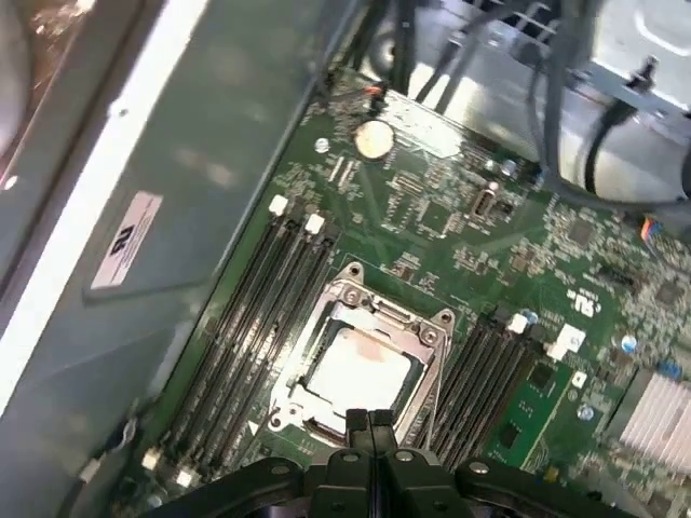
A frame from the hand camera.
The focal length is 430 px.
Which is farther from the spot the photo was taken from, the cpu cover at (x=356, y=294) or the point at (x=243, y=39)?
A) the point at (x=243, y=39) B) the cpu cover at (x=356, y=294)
B

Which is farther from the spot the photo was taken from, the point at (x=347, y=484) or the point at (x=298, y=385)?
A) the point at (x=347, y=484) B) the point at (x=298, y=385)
B

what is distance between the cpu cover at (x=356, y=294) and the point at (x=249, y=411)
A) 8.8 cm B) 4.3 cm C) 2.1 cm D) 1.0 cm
A

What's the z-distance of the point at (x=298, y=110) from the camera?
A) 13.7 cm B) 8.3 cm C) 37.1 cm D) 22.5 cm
D

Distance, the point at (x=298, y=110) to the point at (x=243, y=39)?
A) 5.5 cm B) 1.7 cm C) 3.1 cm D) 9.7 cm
D

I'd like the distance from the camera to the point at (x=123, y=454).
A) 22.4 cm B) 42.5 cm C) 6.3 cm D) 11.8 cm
A

